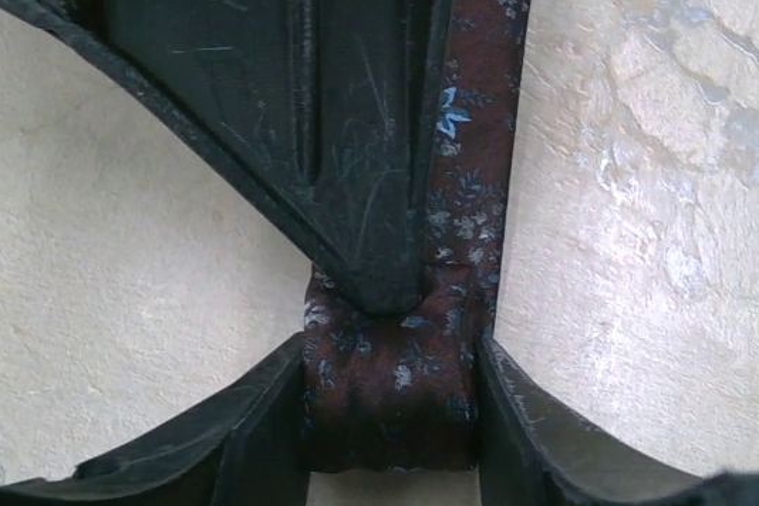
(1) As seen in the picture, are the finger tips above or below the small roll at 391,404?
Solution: Above.
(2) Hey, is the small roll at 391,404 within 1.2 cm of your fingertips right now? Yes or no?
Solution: No.
